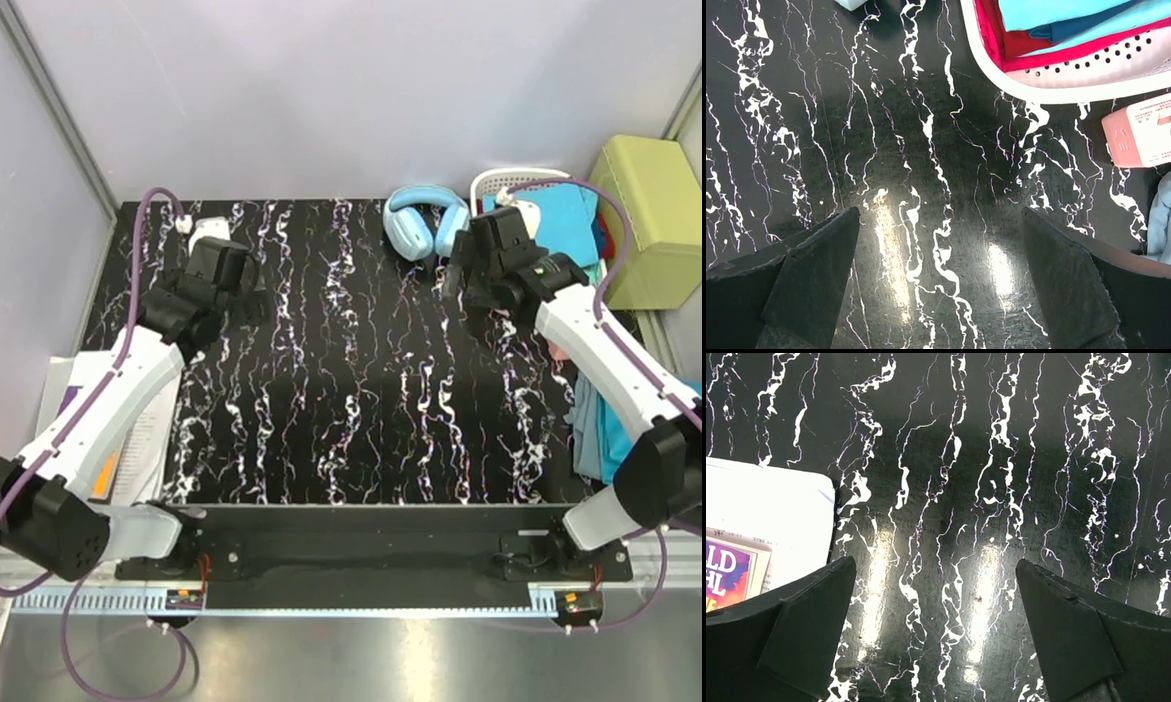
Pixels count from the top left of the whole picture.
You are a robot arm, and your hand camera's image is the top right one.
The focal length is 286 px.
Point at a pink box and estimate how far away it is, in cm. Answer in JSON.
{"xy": [1142, 131], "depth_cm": 25.6}
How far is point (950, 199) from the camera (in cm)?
34.4
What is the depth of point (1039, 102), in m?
0.24
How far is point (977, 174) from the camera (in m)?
0.34
